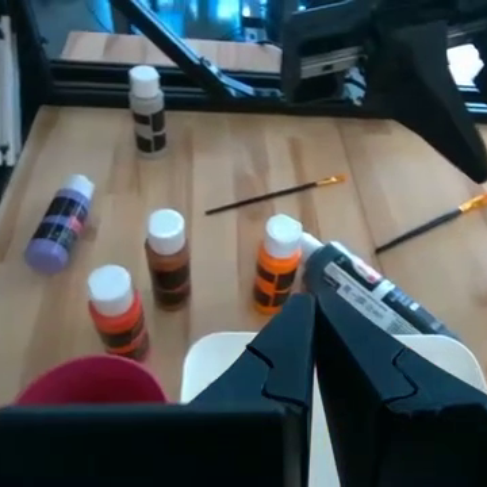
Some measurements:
will need to grip the orange bottle located at column 277, row 263, how wide is it
Give it in meters.
0.032 m
Is the red cup or is the purple bottle located at column 58, row 230 the farther one from the camera?
the purple bottle
